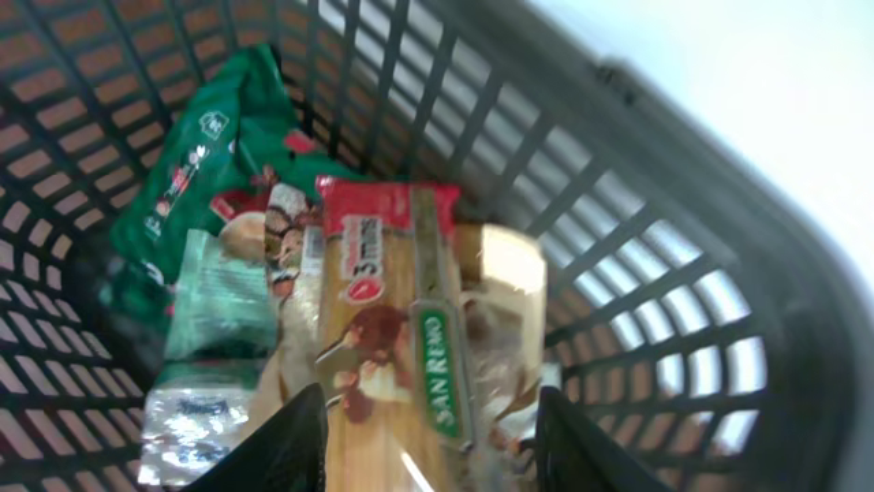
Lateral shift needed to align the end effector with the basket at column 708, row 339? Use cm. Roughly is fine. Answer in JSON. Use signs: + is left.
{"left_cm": -14}

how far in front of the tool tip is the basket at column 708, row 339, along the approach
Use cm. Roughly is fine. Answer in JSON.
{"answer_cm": 12}

